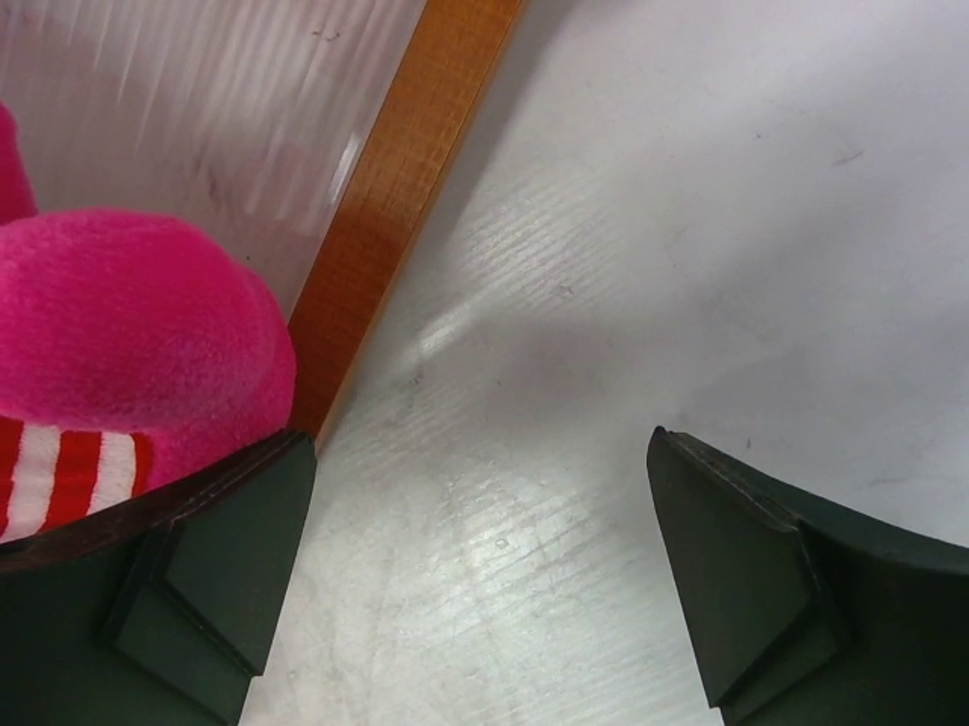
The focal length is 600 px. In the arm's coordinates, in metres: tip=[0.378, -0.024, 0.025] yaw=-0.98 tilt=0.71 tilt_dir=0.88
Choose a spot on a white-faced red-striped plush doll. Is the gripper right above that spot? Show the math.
White-faced red-striped plush doll: at (149, 363)
Going straight down, the gripper lands at: (490, 411)
Error right in the image ≈ -0.035 m
Error up in the image ≈ 0.028 m
Image right, in the arm's axes = (cos(yaw), sin(yaw)) = (cos(-0.98), sin(-0.98)) = (0.557, -0.830)
Image up, in the arm's axes = (-sin(yaw), cos(yaw)) = (0.830, 0.557)
Move = error right × image right + error up × image up = -0.035 × (0.557, -0.830) + 0.028 × (0.830, 0.557) = (0.004, 0.045) m
Goal = tip + move = (0.378, -0.024) + (0.004, 0.045) = (0.382, 0.021) m
Length of the move = √(0.004² + 0.045²) = 0.045 m
Lined up (within 0.02 m)? 0.045 ≥ 0.02, so no
